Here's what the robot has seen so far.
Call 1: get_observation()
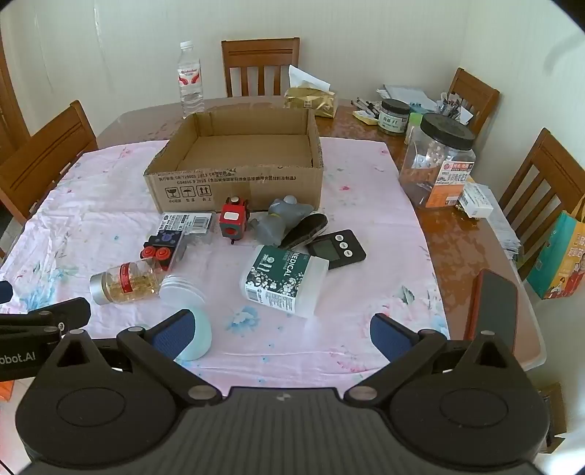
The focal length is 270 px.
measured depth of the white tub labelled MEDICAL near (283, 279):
27.2 cm
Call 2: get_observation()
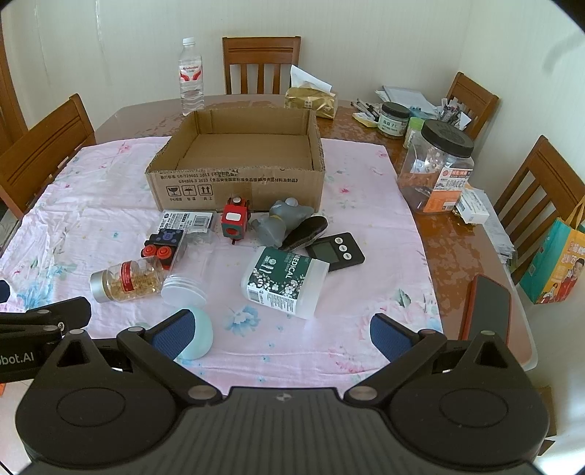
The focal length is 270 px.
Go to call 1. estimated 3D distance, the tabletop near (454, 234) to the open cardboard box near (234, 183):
34.5 cm
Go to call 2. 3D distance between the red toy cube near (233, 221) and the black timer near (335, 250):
13.4 cm
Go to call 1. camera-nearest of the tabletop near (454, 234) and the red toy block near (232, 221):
the red toy block
